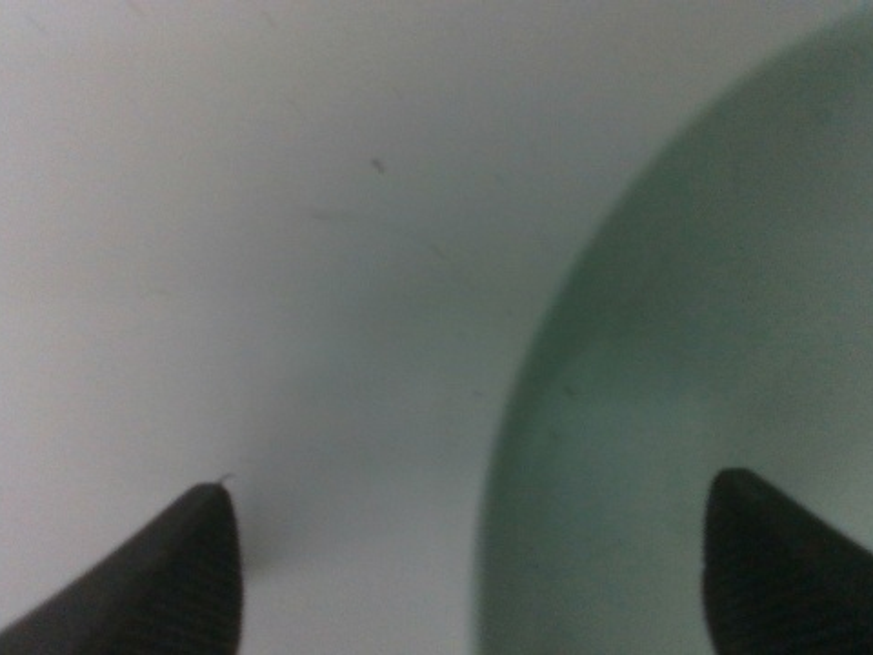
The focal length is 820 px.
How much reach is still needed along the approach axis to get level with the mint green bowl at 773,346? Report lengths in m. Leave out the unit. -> 0.041
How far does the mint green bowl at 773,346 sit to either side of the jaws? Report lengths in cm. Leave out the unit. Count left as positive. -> -5.7
